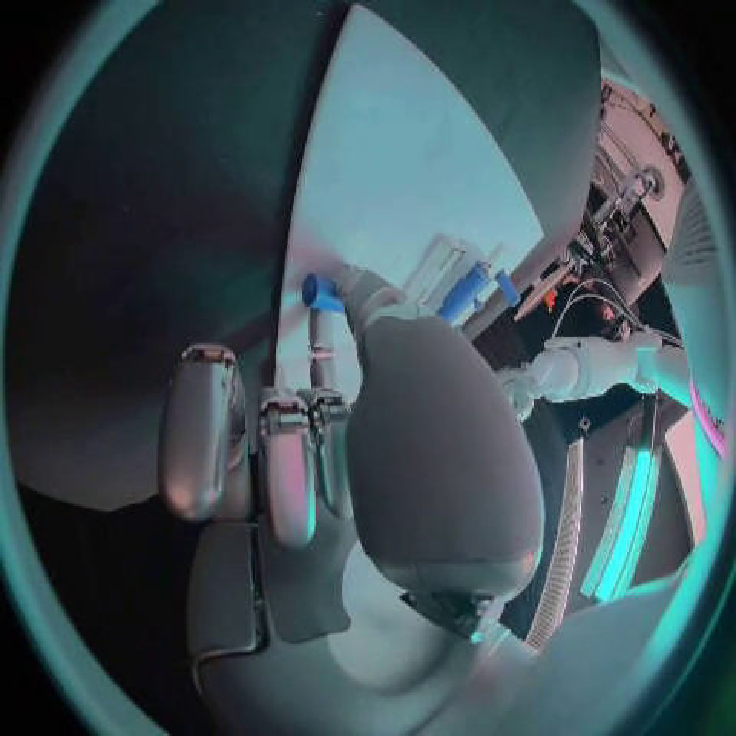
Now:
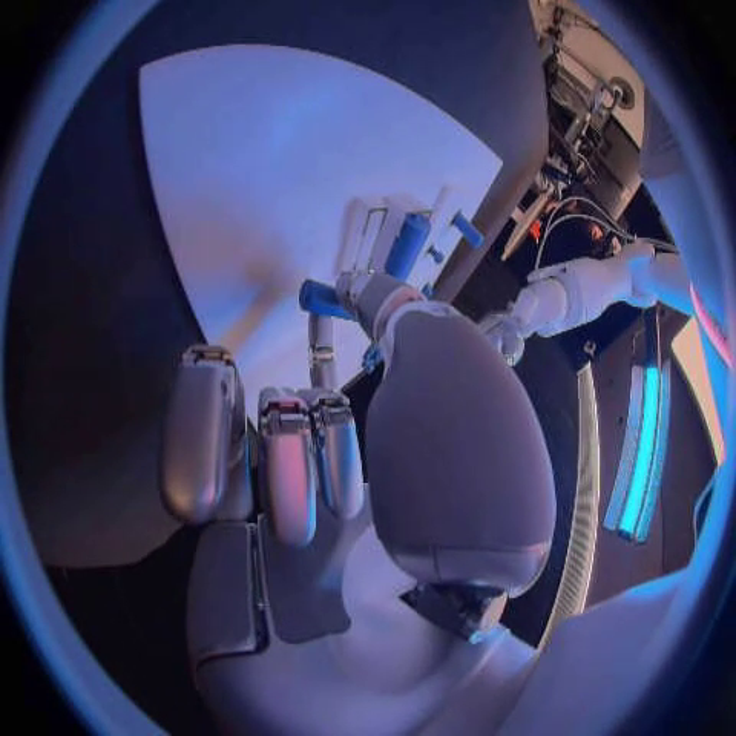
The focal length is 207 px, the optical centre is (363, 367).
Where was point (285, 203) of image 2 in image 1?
[396, 214]
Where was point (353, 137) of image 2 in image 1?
[459, 182]
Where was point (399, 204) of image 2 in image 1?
[471, 251]
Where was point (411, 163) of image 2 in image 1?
[485, 219]
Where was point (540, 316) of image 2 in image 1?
[551, 382]
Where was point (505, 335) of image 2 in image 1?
[517, 391]
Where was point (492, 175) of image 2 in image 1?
[533, 243]
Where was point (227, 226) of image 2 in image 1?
[348, 210]
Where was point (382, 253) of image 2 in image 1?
[445, 289]
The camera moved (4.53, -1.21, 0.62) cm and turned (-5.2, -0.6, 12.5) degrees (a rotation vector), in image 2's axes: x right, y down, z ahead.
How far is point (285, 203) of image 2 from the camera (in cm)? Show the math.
Match in image 1: (396, 214)
Lens distortion: too large to triangulate
Depth ≈ 9.4 cm
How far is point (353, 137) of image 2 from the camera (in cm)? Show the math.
Match in image 1: (459, 182)
Lens distortion: too large to triangulate
Depth ≈ 8.9 cm
